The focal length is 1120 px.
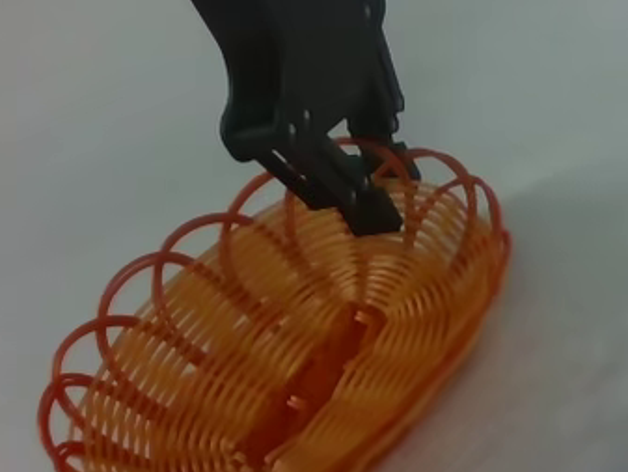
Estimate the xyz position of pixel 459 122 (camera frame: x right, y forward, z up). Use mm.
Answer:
(63, 485, 49)

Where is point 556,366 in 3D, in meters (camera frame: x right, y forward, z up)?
(0.079, 0.361, -0.042)

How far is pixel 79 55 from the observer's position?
0.627 metres

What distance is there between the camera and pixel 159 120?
0.551 meters

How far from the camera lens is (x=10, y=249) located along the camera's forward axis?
0.498 meters

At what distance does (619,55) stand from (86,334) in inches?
10.10

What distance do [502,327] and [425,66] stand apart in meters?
0.183

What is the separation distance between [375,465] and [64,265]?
186mm

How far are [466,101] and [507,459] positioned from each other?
0.668 ft

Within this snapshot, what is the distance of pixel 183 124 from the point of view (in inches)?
21.37

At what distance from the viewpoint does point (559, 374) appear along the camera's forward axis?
35.9 cm

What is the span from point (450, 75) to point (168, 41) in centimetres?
17.2

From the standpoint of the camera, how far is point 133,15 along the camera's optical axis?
0.647m

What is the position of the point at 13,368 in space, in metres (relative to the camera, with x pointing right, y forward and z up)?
(-0.113, 0.435, -0.050)

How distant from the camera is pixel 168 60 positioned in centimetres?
59.7

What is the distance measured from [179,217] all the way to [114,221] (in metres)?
0.030

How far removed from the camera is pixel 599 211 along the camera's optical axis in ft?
1.361

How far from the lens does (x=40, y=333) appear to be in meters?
0.447
